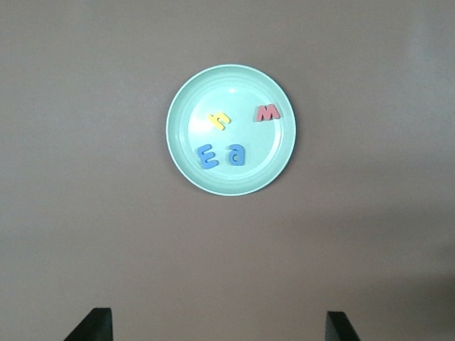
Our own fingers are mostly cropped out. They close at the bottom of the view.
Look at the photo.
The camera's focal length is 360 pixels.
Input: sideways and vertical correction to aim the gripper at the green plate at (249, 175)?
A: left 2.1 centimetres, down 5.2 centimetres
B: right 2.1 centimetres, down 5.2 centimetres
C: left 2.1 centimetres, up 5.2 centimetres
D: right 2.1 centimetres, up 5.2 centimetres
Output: D
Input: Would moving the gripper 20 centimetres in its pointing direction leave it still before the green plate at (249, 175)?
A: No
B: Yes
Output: B
